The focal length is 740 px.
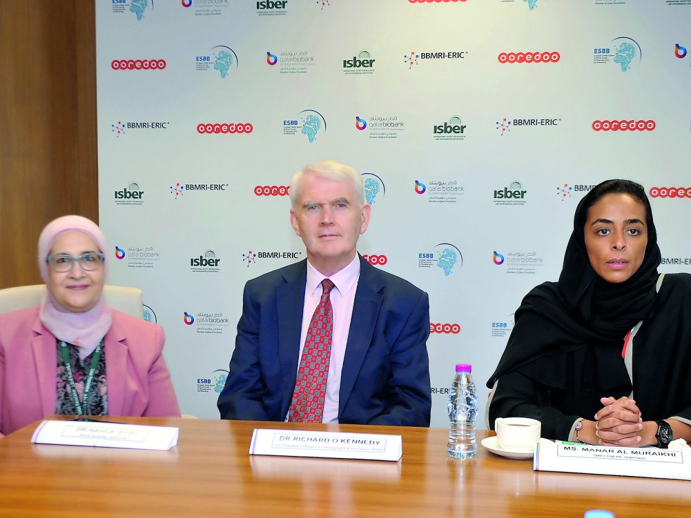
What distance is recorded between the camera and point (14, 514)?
4.80ft

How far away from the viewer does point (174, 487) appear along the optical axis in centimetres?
160

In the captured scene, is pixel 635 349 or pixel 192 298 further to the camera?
pixel 192 298

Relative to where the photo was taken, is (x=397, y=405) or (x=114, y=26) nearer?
(x=397, y=405)

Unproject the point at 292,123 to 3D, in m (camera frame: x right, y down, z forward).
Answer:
(-0.33, -0.84, 4.62)

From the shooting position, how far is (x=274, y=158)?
4643mm

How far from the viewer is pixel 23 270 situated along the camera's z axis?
15.1 feet

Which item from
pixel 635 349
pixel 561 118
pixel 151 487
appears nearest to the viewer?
pixel 151 487

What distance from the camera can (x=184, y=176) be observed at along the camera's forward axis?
4.74m

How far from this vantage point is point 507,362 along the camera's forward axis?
2.43 metres

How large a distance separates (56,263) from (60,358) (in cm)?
32

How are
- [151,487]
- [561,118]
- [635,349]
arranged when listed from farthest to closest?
[561,118], [635,349], [151,487]

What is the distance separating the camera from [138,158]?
478 centimetres

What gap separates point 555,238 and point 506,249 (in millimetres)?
292

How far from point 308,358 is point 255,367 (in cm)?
19

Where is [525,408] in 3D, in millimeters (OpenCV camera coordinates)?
(535, 445, 2210)

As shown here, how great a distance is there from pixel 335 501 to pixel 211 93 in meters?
3.61

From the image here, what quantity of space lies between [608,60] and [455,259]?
1455 mm

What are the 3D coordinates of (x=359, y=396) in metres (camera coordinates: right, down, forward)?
(0.05, 0.48, 2.57)

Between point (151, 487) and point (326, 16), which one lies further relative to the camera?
point (326, 16)

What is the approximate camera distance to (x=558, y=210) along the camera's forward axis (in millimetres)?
4403

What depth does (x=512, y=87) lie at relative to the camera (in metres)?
4.40

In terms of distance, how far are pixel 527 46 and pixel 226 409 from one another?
295 centimetres
